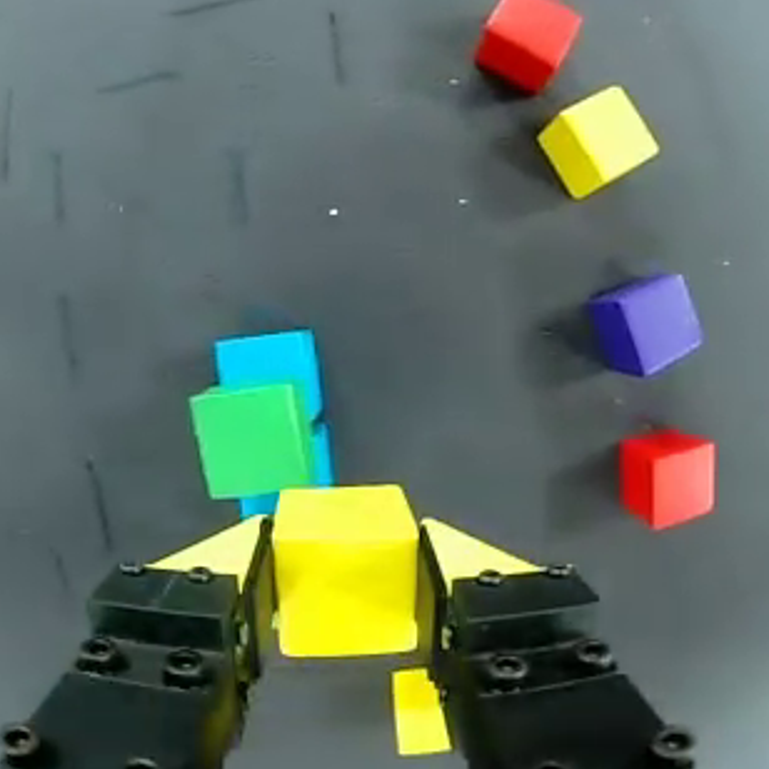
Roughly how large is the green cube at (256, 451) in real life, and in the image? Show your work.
Real span ≈ 3.1 cm
Edge pixels: (243, 387), (265, 492)
Span in the image = √((265 - 243)² + (492 - 387)²) = 107 px
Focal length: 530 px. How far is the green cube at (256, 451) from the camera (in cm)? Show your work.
Depth = focal length · real span / span in the image = 530 · 3.1 / 107 = 15.4 cm
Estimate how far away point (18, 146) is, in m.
0.21
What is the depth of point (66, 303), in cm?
20.5
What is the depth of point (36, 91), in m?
0.20
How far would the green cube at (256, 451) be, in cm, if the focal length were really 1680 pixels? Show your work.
Depth = focal length · real span / span in the image = 1680 · 3.1 / 107 = 48.7 cm
